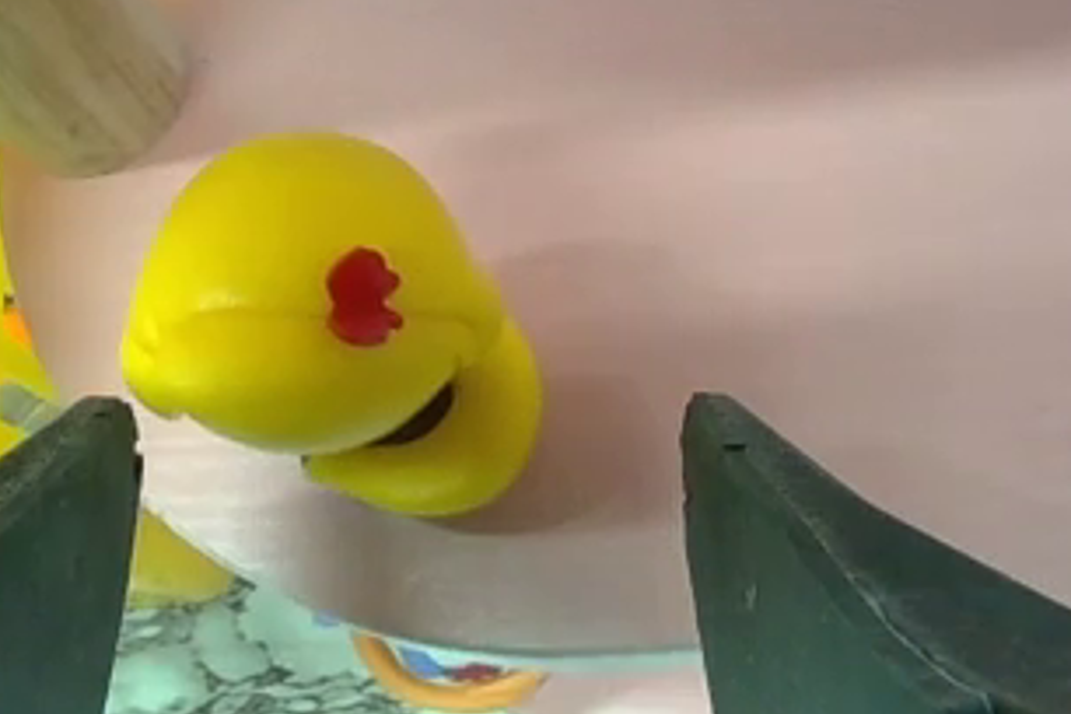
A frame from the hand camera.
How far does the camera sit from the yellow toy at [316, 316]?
5.2 in
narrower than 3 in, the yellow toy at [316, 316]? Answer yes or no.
yes
